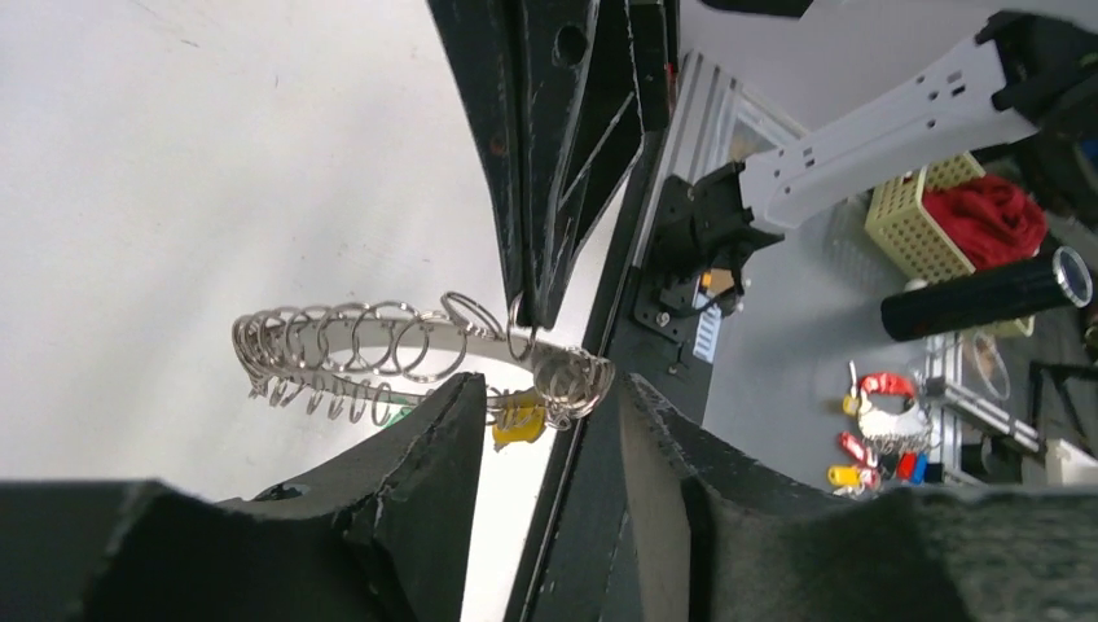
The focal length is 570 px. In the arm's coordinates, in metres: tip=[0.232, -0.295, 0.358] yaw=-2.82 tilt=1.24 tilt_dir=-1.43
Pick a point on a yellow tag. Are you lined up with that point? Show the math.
Yellow tag: at (519, 424)
Where the gripper would land if it went straight down: (355, 460)
Gap right in the picture ≈ 0.018 m
Gap up in the picture ≈ -0.003 m
Picture right, in the arm's axes = (cos(yaw), sin(yaw)) = (cos(-2.82), sin(-2.82)) = (-0.949, -0.316)
Picture up, in the arm's axes = (-sin(yaw), cos(yaw)) = (0.316, -0.949)
Move = gap right · picture right + gap up · picture up = 0.018 · (-0.949, -0.316) + (-0.003) · (0.316, -0.949) = (-0.018, -0.003) m
New position = tip + move = (0.232, -0.295) + (-0.018, -0.003) = (0.214, -0.298) m
Length of the move = √((-0.018)² + (-0.003)²) = 0.018 m
Lined up (within 0.02 m)? 0.018 < 0.02, so yes
